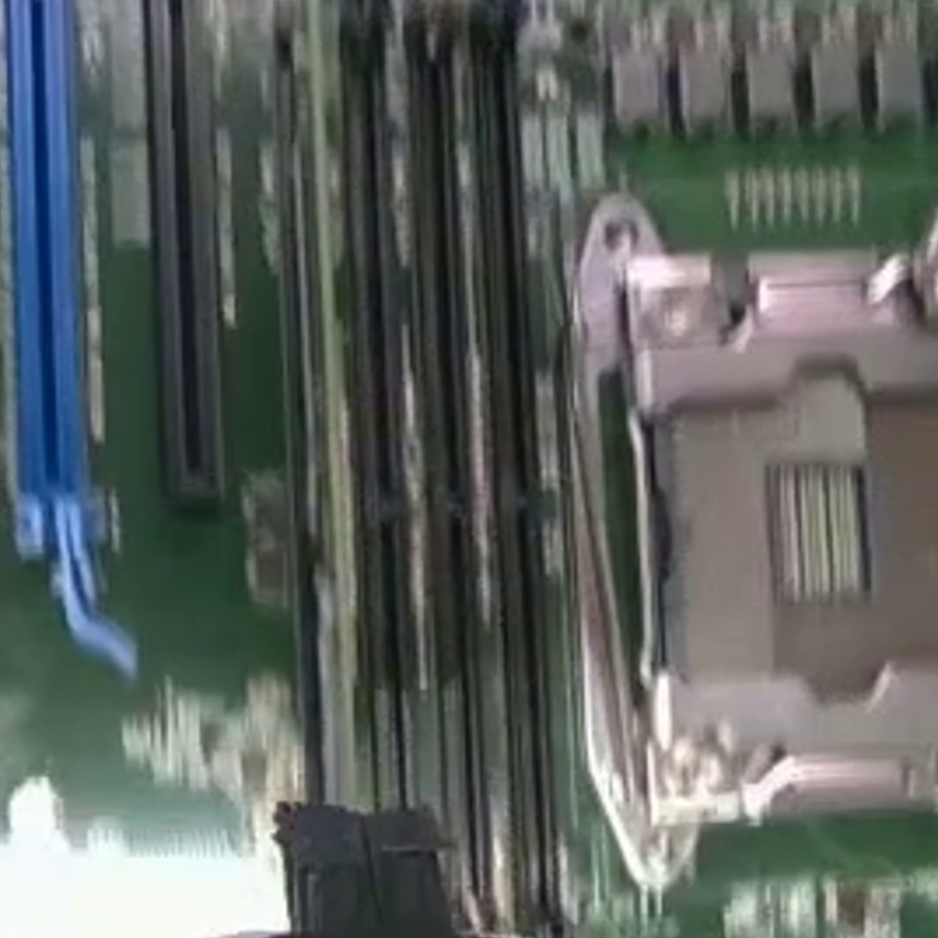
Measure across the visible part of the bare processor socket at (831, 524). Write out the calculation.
True size ~ 8.4 cm
Edge pixels: (816, 252), (848, 808)
Size in pixels = sqrt((848 - 816)**2 + (808 - 252)**2) = 557 px
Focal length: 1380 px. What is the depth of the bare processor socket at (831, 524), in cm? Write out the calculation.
Distance = focal length * true size / size in pixels = 1380 * 8.4 / 557 = 20.8 cm
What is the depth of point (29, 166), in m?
0.203
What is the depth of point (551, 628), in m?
0.207
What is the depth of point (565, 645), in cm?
20.7
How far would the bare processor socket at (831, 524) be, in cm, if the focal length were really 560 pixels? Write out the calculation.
Distance = focal length * true size / size in pixels = 560 * 8.4 / 557 = 8.4 cm
